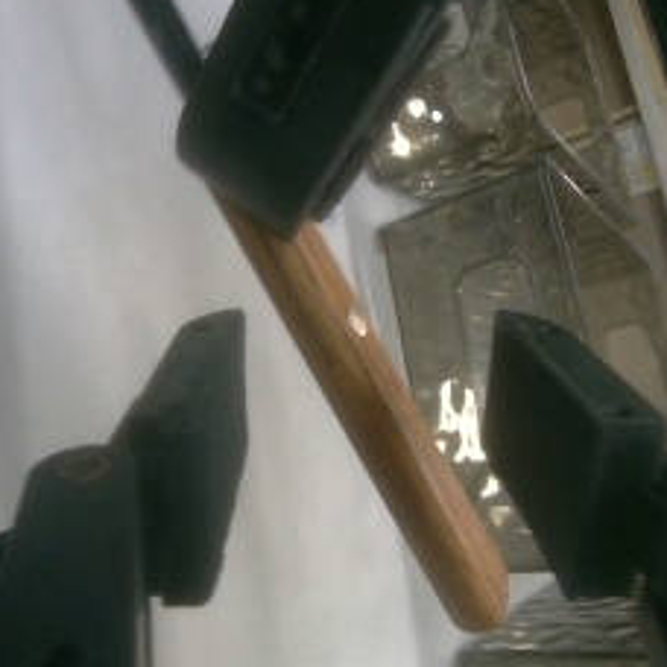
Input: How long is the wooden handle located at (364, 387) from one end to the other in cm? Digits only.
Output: 8
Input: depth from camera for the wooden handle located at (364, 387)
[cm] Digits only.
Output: 11
